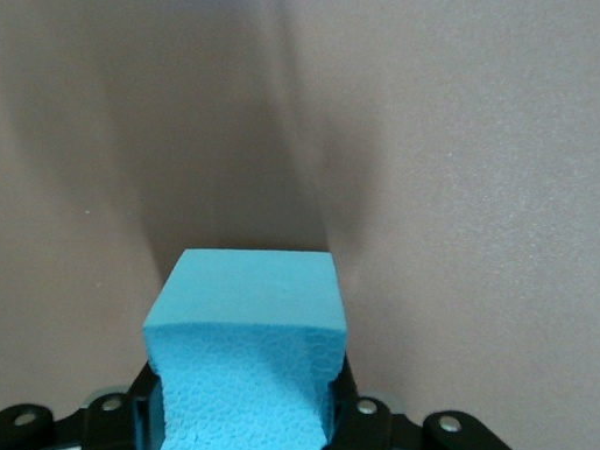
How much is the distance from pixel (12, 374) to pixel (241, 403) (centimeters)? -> about 17 cm
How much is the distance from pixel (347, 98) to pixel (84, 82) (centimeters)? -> about 10 cm
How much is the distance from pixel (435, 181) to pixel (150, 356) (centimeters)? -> about 11 cm
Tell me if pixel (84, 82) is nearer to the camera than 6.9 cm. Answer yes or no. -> no
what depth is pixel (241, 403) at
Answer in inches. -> about 5 in
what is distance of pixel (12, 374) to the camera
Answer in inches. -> about 9 in
